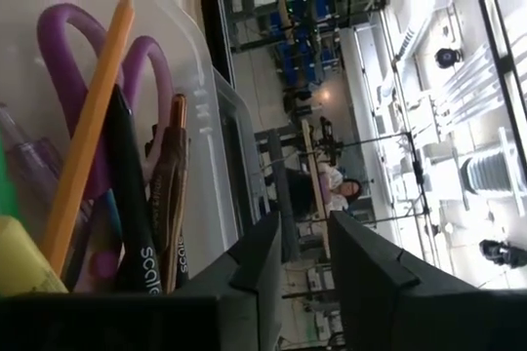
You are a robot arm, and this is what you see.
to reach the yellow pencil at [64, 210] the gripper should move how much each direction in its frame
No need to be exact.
69 millimeters to the left, 17 millimeters up and 20 millimeters back
